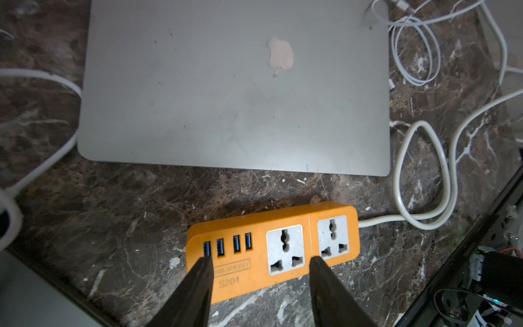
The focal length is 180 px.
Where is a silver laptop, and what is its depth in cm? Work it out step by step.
Pixel: (249, 84)
Edge pixels: (85, 73), (388, 88)
Size in pixels = √((388 - 85)² + (88 - 73)²) = 303 px
True size ≈ 30.2 cm
Distance = focal length × true size / size in pixels = 180 × 30.2 / 303 = 17.9 cm
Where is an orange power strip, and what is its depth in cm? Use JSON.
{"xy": [287, 235], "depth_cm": 15.6}
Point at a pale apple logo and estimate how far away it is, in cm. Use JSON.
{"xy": [282, 56], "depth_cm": 18.1}
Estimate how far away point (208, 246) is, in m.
0.135
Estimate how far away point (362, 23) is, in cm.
21.9
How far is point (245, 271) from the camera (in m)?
0.141
